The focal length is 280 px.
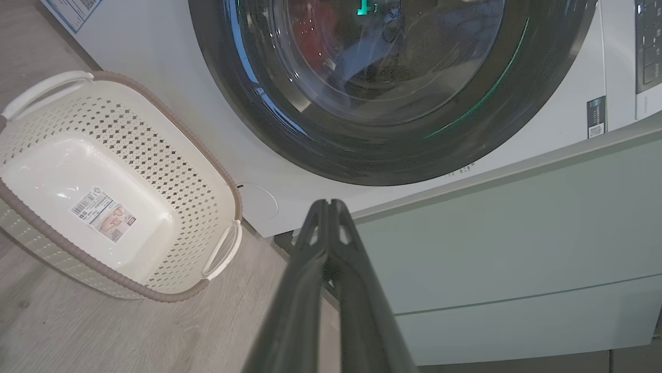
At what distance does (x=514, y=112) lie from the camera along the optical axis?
0.364 meters

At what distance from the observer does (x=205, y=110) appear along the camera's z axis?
486 millimetres

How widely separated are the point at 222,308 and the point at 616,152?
29.65 inches

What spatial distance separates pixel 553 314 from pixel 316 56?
2.878 ft

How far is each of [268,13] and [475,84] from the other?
0.300 metres

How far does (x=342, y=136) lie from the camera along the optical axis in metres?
0.439

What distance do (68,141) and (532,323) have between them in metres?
1.125

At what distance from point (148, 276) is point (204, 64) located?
13.78 inches

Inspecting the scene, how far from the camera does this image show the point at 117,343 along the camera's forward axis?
41.6 centimetres

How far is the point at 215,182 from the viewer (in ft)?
1.632

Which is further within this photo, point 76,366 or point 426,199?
point 426,199

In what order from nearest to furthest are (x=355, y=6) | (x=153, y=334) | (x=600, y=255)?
(x=355, y=6), (x=153, y=334), (x=600, y=255)

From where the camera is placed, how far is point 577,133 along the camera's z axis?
15.62 inches

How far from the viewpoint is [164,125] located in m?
0.441

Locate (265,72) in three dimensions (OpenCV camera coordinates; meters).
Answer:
(-0.093, -0.162, 0.396)

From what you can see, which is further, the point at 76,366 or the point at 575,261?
the point at 575,261

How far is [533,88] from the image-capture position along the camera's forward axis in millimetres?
343

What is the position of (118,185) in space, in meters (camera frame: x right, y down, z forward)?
(-0.354, -0.001, 0.469)

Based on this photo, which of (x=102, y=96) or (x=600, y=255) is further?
(x=600, y=255)

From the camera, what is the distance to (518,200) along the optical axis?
0.493 metres

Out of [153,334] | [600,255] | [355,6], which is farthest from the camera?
[600,255]

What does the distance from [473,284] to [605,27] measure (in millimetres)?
574

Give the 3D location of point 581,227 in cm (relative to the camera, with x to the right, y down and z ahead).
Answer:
(47.8, 7.8, 51.8)
